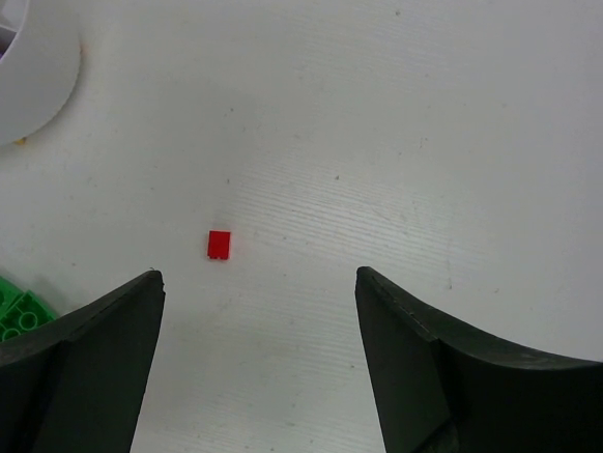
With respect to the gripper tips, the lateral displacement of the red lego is 3.4 centimetres to the left.
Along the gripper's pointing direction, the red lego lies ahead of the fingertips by 10.8 centimetres.
